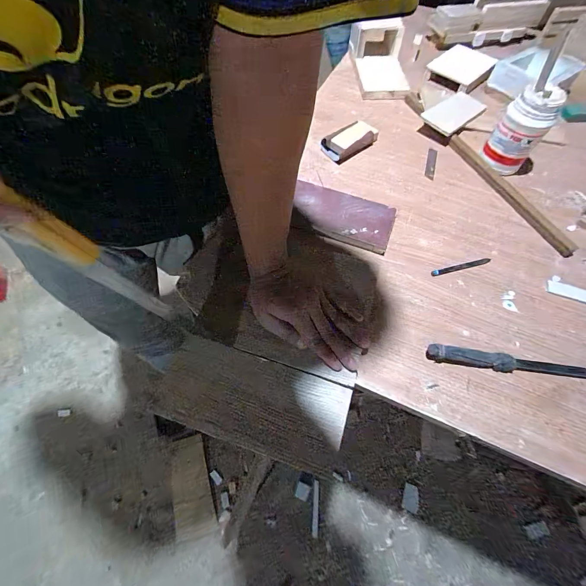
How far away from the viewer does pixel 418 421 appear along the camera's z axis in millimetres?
1069

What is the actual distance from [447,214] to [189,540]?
108.2cm

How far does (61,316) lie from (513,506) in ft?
5.482

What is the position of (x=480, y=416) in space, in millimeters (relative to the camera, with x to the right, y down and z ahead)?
(228, 151, 371)

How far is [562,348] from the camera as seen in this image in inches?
16.58

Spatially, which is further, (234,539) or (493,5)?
(234,539)

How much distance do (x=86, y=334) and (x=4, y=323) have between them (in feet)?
1.034

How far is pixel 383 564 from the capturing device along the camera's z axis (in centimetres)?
85.3

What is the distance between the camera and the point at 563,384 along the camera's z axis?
39.9cm

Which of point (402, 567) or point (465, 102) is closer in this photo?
point (465, 102)

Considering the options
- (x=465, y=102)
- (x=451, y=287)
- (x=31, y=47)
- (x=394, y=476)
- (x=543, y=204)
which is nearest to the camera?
(x=31, y=47)

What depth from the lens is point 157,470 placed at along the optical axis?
972mm

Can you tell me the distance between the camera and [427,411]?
14.60 inches

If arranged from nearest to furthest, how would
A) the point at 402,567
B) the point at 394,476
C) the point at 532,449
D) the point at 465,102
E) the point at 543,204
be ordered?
the point at 532,449, the point at 543,204, the point at 465,102, the point at 402,567, the point at 394,476

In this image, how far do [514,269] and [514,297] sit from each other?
0.054 metres

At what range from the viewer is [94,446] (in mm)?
996

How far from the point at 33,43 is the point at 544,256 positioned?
25.87 inches

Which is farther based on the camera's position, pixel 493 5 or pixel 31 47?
pixel 493 5

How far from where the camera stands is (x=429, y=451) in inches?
42.18

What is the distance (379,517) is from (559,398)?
0.756 meters

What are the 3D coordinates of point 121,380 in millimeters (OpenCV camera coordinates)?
(-618, 316, 1100)

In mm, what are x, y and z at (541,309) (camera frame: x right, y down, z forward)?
(362, 24, 444)

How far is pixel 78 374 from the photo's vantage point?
3.604 ft
